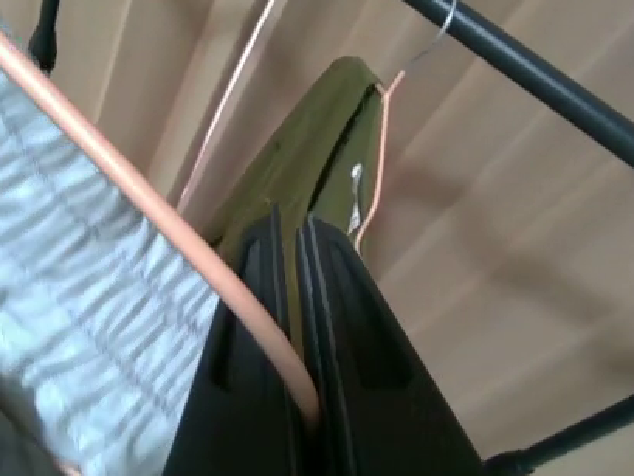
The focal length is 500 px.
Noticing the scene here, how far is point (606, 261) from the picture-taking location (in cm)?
61.3

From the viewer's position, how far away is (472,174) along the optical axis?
2.010ft

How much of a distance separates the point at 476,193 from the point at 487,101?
0.361ft

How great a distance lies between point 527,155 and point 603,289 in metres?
0.194

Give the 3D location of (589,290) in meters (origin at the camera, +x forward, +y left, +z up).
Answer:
(0.641, -0.322, -0.064)

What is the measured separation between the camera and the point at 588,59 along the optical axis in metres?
0.507

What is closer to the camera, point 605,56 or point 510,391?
point 605,56

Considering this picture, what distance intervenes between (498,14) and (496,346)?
43.9cm

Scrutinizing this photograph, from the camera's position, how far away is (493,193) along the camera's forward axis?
24.22 inches

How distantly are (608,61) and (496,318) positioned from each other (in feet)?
1.133

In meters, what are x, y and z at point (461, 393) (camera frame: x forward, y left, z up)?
(0.819, -0.224, -0.245)

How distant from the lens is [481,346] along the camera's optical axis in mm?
749

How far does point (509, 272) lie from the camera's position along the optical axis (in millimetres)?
665

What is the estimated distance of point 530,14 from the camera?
1.652 ft

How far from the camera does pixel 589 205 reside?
58.2cm

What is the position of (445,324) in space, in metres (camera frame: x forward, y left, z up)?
(0.750, -0.182, -0.126)

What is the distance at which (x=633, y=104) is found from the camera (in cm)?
51.5

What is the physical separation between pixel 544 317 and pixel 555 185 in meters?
0.191

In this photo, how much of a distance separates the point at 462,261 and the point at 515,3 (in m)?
0.307
